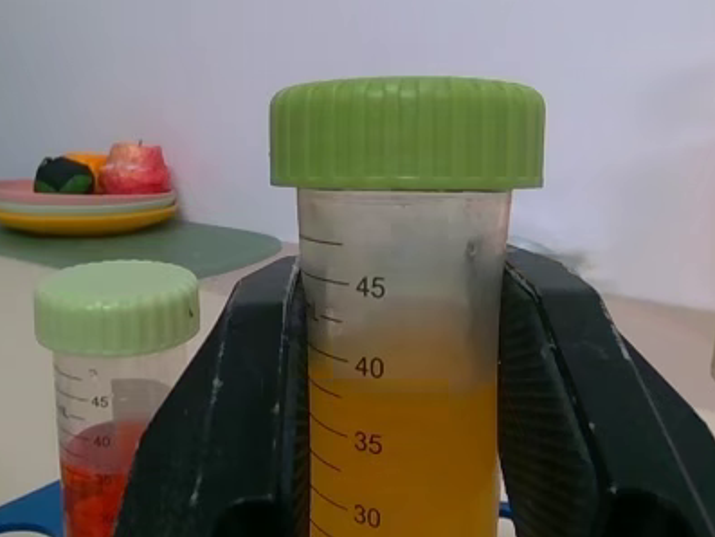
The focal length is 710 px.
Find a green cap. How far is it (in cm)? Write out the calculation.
Position in the image: (359, 134)
Edge pixels: (271, 134), (543, 134)
Span in the image = 543 - 271 = 272 px
Actual span ~ 3.3 cm
Depth = focal length * actual span / span in the image = 710 * 3.3 / 272 = 8.6 cm
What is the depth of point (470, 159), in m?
0.078
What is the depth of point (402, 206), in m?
0.081
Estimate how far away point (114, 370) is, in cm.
14.3
